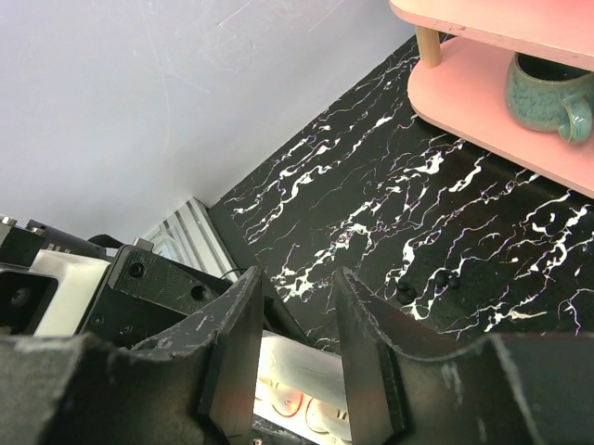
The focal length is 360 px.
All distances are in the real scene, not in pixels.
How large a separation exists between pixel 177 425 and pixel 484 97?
22.00 inches

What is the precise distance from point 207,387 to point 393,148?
1.776 feet

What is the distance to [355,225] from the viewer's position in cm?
52.9

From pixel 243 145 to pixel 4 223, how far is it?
54.4cm

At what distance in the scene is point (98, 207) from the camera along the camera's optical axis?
62.3cm

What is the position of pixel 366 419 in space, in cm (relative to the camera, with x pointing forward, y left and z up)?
(8.1, -1.5, -4.3)

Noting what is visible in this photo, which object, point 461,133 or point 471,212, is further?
point 461,133

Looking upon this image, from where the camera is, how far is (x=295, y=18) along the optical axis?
57.5cm

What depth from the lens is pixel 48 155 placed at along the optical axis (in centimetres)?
53.2

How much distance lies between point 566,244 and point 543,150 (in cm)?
11.5

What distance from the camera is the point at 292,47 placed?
605mm

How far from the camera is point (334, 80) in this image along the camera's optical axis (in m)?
0.67

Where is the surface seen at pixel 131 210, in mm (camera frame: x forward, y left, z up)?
(658, 308, 28)

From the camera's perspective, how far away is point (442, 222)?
47.6cm

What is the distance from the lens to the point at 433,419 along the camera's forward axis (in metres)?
0.05

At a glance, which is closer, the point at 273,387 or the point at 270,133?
the point at 273,387

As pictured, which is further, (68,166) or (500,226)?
(68,166)

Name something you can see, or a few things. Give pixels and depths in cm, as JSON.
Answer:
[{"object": "case", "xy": [311, 375], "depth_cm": 15.3}]
